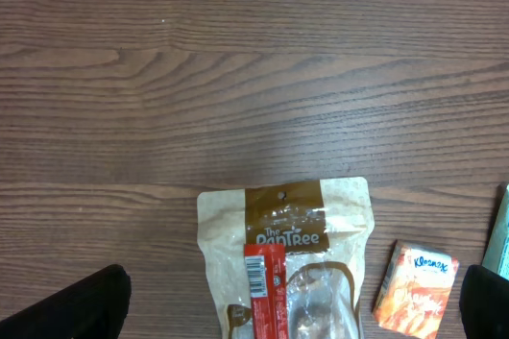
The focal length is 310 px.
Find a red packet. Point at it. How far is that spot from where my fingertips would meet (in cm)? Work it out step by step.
Where the fingertips would meet: pixel (286, 283), depth ≈ 9.5 cm
Red packet: pixel (264, 256), depth ≈ 25.3 cm
Ahead = object depth - fingertip depth = 25.3 - 9.5 = 15.8 cm
Right of the fingertips ≈ -2.0 cm
Down from the fingertips ≈ 3.4 cm
Total distance = √(ahead² + right² + down²) = √(15.8² + (-2.0)² + 3.4²) = 16.3 cm
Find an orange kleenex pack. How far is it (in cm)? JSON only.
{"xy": [422, 269], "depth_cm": 26.4}
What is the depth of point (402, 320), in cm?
26.5
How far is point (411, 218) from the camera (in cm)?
29.0
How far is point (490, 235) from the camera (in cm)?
29.2
